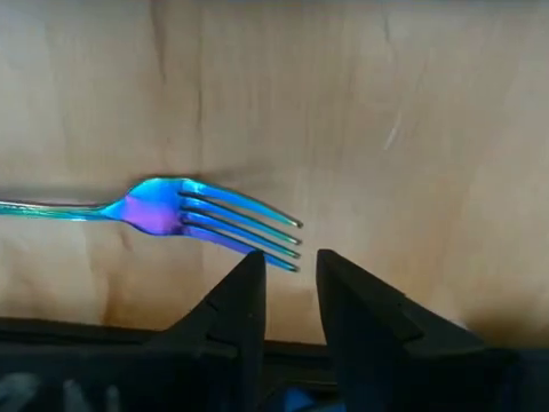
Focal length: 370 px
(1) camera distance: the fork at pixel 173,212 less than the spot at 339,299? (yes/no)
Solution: No
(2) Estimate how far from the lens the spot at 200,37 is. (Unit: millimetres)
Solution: Looks like 103 millimetres.
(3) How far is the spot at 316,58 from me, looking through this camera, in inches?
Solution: 4.1 inches or so.
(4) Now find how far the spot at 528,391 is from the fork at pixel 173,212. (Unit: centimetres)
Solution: Best guess: 11.2 centimetres.
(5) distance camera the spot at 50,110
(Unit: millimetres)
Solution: 114 millimetres from the camera.
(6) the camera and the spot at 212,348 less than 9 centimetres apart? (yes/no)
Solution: Yes
